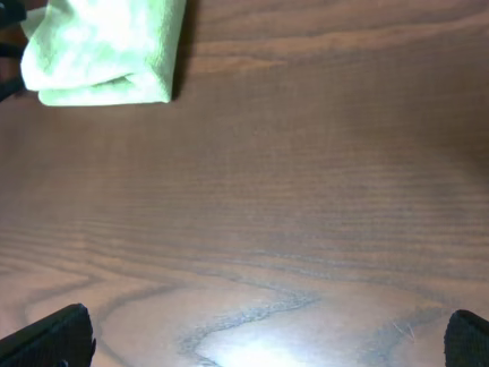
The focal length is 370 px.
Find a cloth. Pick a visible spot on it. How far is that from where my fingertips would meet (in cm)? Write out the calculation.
Where the fingertips would meet: at (265, 337), depth ≈ 9.5 cm
Cloth: at (100, 56), depth ≈ 30.9 cm
Ahead = object depth - fingertip depth = 30.9 - 9.5 = 21.4 cm
Right of the fingertips ≈ -14.0 cm
Down from the fingertips ≈ -15.8 cm
Total distance = √(ahead² + right² + down²) = √(21.4² + (-14.0)² + (-15.8)²) = 30.1 cm
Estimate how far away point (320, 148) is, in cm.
26.9
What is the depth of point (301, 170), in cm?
27.2
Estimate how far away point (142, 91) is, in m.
0.319
